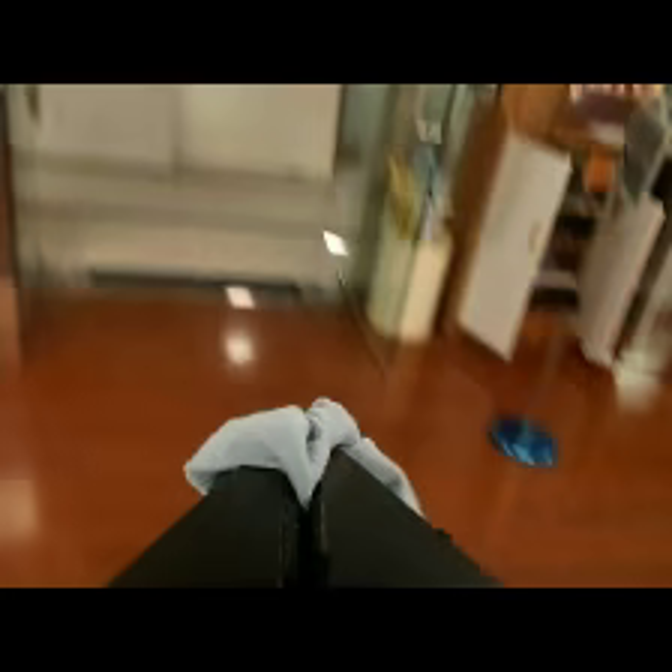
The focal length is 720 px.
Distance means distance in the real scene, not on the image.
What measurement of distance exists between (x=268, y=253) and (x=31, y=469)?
1389mm

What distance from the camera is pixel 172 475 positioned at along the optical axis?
1877mm

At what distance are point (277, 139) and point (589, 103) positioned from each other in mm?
1092

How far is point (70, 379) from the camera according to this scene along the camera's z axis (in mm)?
2180

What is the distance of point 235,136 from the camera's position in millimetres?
2637

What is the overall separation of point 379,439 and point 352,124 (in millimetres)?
1223

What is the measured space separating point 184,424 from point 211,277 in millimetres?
956

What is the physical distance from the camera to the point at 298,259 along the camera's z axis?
115.31 inches

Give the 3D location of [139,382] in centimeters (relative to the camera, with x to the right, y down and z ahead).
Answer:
(-53.5, 10.8, 222.7)

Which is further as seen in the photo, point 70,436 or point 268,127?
point 268,127

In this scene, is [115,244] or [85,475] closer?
[85,475]

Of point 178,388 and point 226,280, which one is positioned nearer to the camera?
point 178,388

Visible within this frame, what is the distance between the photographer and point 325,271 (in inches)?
117.25

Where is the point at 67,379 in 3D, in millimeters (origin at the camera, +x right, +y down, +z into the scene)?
(-741, 96, 2177)

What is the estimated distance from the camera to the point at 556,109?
2.423 m

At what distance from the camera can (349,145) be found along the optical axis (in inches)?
107.52

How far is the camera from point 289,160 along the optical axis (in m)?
2.729

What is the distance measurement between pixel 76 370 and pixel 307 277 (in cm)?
109.1

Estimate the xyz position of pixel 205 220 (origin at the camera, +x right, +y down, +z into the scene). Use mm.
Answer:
(-414, -491, 2777)

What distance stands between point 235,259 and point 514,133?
1.145 metres

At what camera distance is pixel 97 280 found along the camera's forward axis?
274.8cm
